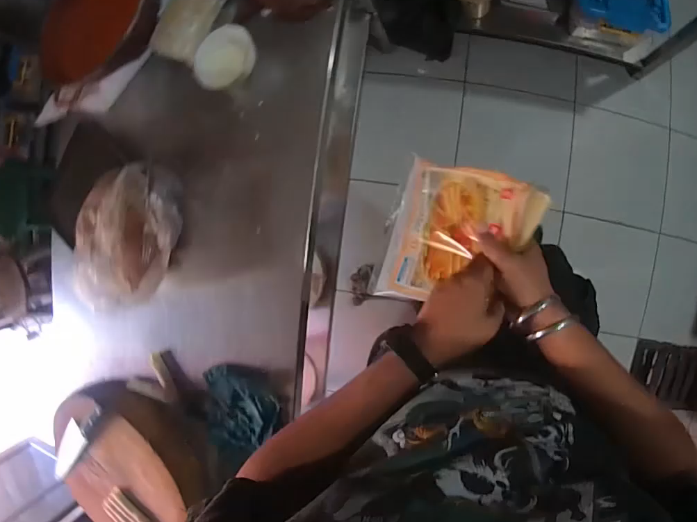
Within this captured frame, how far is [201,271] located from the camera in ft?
2.194

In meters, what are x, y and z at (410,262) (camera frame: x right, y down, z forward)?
(0.088, 0.001, 0.608)

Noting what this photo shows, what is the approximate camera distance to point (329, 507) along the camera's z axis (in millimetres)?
262

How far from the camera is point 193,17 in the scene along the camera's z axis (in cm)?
58.1

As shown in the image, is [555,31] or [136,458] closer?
[136,458]

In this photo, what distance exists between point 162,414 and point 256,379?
9.18 inches

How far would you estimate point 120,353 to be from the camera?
736mm

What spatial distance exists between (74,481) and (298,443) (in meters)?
0.706

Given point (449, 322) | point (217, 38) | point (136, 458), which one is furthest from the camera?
point (136, 458)

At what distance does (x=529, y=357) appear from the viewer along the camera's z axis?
47.2 centimetres

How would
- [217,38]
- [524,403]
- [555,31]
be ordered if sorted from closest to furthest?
[524,403], [217,38], [555,31]

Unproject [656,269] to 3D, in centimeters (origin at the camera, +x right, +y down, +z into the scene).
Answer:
(105.2, 1.5, 119.1)

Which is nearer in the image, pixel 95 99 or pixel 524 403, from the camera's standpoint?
pixel 524 403

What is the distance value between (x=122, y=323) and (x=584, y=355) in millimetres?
759

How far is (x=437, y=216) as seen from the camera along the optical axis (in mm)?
574

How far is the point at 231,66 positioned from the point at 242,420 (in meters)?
0.556

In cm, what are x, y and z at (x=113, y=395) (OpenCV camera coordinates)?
(-43.9, 24.0, 67.6)

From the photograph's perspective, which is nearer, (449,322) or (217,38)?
(449,322)

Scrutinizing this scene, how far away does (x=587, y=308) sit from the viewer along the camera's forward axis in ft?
2.209

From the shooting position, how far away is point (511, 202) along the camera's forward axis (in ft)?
1.569

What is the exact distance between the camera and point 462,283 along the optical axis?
1.457 ft

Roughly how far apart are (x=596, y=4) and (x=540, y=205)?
995mm

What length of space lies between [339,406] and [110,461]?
572 mm
